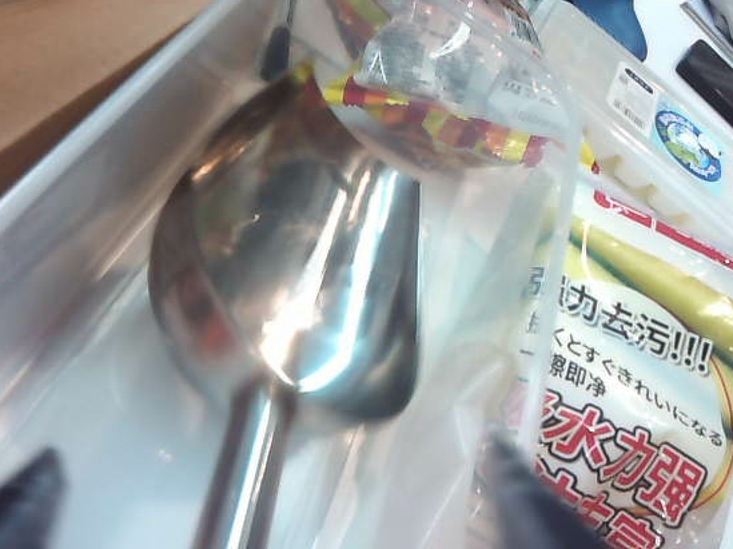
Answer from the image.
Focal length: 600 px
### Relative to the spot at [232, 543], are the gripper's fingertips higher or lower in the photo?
higher

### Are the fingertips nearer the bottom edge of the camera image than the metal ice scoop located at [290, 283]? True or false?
true

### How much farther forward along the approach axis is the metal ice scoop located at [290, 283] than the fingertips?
0.087m

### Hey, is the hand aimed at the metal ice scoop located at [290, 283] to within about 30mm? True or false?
true

